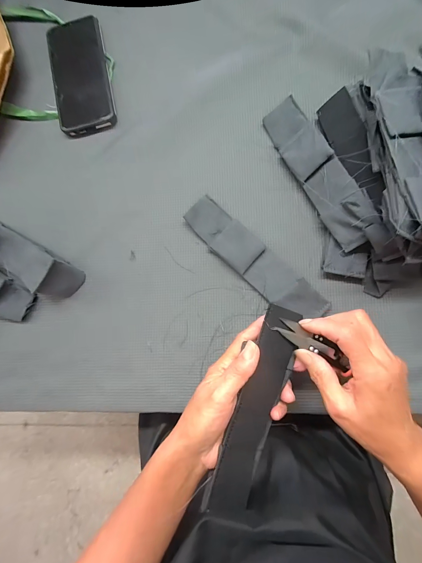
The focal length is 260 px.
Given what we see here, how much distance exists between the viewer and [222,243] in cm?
31.8

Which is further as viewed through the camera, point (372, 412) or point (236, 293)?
point (236, 293)

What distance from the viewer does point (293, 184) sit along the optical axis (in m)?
0.328

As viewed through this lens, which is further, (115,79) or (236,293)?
(115,79)

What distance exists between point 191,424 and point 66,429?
4.580 ft

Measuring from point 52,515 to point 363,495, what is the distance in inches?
58.65

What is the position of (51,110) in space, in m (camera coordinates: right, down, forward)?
(-0.228, -0.244, 0.376)

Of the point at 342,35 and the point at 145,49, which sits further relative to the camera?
the point at 145,49

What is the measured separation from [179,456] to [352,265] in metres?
0.264

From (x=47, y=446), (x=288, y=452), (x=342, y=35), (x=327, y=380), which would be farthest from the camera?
(x=47, y=446)

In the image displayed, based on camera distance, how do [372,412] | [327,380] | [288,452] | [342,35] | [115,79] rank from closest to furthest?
[372,412] → [327,380] → [288,452] → [342,35] → [115,79]

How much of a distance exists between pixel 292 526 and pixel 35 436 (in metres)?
1.593

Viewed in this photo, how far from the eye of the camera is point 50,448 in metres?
1.267

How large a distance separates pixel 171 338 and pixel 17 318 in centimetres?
20.0

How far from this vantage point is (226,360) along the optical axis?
0.800ft

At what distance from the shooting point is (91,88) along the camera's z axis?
36.6 cm

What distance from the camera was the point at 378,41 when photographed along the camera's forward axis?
33.0 centimetres

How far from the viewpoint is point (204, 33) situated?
38.4 cm

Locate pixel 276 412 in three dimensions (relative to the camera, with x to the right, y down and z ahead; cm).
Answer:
(6.0, 12.0, 24.1)

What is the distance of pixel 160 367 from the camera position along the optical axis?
0.324 meters

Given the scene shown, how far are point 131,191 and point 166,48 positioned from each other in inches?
8.97

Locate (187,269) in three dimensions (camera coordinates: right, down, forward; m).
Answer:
(-0.030, -0.016, 0.334)

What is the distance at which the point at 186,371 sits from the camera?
1.050 feet
